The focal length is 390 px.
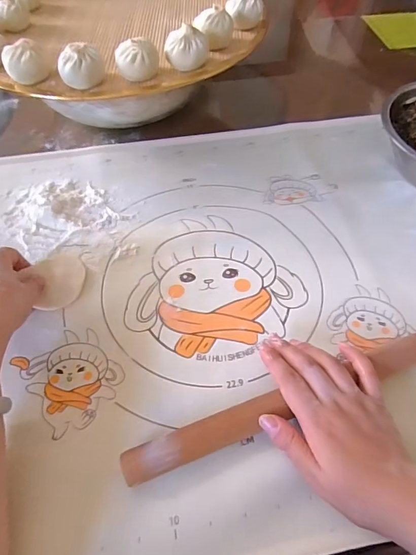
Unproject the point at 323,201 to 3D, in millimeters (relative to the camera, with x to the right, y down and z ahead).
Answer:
(138, -92, 468)

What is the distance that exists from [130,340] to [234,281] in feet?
0.399

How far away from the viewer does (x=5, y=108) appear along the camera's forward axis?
600 mm

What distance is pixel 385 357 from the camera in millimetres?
328

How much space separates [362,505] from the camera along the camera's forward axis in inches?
9.89

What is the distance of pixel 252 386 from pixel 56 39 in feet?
1.503

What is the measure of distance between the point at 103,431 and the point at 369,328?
0.848ft

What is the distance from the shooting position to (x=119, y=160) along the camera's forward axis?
526 millimetres

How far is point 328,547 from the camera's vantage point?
0.271 metres

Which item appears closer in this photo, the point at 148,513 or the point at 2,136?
the point at 148,513

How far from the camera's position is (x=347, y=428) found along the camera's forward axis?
0.276 meters

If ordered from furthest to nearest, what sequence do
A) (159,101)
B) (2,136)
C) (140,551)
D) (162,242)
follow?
1. (2,136)
2. (159,101)
3. (162,242)
4. (140,551)

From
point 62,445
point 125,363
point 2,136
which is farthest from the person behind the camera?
point 2,136

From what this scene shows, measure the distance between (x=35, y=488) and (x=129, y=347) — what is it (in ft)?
0.429

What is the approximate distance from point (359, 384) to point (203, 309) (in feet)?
0.513

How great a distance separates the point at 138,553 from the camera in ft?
0.886

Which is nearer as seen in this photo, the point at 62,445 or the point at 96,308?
the point at 62,445

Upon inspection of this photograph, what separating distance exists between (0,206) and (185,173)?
0.754ft

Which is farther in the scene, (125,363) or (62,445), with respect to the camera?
(125,363)

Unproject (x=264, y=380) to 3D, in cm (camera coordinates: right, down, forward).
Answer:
(4.9, 9.1, 34.4)

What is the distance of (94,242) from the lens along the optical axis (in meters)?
0.436

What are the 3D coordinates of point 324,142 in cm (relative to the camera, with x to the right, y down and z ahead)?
(16.2, -18.7, 54.0)

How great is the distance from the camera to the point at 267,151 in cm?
52.7
